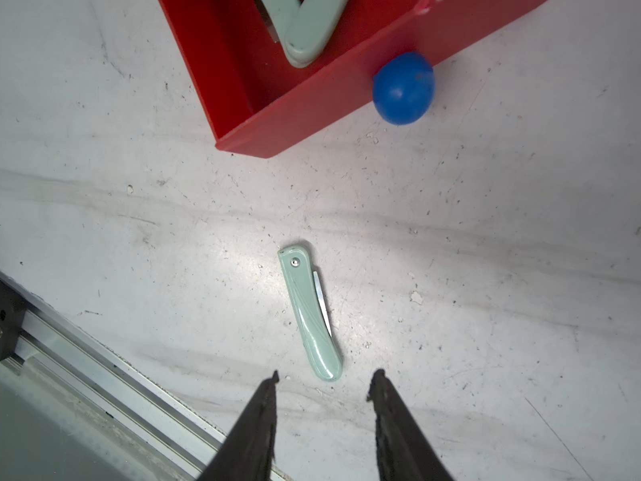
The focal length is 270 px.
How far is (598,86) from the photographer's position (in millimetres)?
148

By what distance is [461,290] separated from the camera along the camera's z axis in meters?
0.18

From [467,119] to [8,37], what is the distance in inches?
14.14

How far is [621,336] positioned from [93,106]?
40.0 centimetres

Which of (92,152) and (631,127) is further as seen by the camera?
(92,152)

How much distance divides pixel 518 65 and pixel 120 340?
354 mm

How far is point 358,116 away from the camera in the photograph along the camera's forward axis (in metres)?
0.18

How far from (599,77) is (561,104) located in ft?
0.07

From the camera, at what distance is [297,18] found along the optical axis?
158mm

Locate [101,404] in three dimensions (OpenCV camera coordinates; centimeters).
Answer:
(-20.7, 14.5, 25.9)

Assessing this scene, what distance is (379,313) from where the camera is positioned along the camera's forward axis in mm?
191

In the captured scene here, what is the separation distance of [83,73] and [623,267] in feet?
1.29

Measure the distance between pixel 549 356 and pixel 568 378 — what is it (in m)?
0.02

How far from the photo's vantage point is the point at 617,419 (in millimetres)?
169

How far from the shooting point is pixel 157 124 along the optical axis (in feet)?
0.68

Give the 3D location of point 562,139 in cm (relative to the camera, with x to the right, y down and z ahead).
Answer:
(14.2, -5.5, 15.5)

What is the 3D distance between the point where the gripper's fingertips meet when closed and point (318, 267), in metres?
0.11

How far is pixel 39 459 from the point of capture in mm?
284

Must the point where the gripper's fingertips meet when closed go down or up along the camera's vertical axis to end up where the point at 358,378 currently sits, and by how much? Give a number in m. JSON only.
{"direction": "down", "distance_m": 0.046}

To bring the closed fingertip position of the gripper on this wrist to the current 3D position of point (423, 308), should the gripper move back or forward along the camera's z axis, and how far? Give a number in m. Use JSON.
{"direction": "forward", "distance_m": 0.089}

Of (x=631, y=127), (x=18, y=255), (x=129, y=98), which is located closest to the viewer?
(x=631, y=127)

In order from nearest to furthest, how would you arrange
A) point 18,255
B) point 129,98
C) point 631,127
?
point 631,127 → point 129,98 → point 18,255

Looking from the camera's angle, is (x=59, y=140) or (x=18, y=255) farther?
(x=18, y=255)

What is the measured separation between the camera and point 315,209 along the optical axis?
0.19m

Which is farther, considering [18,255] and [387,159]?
[18,255]

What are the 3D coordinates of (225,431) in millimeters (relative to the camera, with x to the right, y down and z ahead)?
(-82, 153, 233)

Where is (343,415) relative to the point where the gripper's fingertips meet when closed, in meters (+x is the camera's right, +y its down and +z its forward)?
(0.015, 0.076, 0.113)
